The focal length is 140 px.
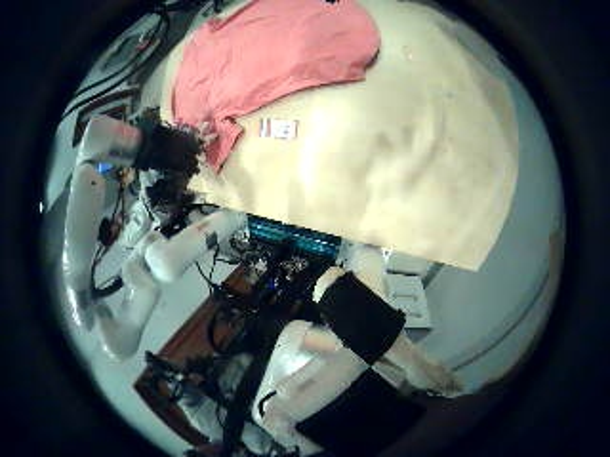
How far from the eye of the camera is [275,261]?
15.95 inches

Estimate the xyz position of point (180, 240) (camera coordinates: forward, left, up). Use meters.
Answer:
(0.304, 0.314, -0.042)

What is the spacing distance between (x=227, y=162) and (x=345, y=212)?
340mm

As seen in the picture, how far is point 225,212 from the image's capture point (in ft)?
1.447

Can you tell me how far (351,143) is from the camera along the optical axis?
23.4 cm

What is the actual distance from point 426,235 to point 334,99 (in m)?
0.330

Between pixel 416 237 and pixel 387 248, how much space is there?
0.071 metres

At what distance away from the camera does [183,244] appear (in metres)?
0.306

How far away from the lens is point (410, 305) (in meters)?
0.764

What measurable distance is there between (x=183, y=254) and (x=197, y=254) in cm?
4.3

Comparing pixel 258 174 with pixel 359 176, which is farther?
pixel 258 174

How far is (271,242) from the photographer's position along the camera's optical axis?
510 millimetres

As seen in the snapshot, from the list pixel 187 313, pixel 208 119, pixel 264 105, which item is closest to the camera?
pixel 264 105

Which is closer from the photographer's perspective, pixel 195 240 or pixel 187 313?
pixel 195 240

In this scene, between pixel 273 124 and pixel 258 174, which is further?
pixel 258 174

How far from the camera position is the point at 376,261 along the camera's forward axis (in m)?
0.277

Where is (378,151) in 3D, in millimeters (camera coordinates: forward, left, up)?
(222, -141, 133)

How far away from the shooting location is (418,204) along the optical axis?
232 mm

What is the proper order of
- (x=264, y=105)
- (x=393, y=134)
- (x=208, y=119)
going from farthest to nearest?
(x=208, y=119)
(x=264, y=105)
(x=393, y=134)

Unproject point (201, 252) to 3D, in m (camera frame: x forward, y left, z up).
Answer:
(0.350, 0.279, -0.077)

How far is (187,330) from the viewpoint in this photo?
947 mm

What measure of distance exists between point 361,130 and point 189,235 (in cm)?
46.8

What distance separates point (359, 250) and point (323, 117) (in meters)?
0.293
